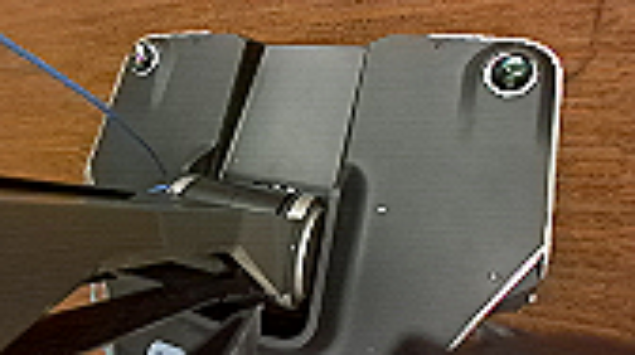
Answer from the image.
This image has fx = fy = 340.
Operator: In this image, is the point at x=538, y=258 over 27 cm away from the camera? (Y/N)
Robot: Y
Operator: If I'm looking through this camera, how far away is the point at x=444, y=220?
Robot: 39.4 cm from the camera.
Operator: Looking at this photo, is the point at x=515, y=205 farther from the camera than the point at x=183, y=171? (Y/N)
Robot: N
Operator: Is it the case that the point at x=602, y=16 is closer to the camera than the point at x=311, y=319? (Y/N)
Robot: N
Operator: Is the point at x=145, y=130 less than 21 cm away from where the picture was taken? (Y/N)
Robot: N
